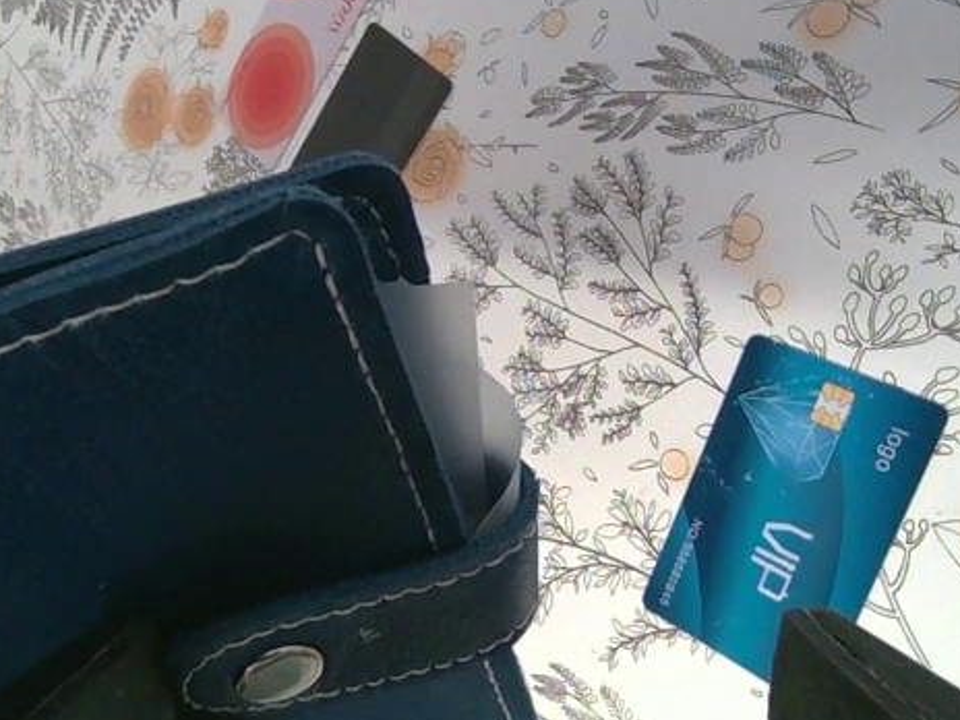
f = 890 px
If a spotlight sweeping sideways lit the teal credit card seen at (822, 435) first and then the black card seen at (390, 94), which way was it moving, right or left?
left
If the box drawn around the black card seen at (390, 94) is expanded until it covers the teal credit card seen at (822, 435) too, which vertical edge of the box stays where it was, the right or left one?
left
To push the card holder seen at (96, 429) off the farther of the photo's left and right edges, which side of it do I poke, left or right?
left
Should someone behind the camera, looking the same way, grab the card holder seen at (96, 429) with their right or left hand to avoid reaching across their body?
left
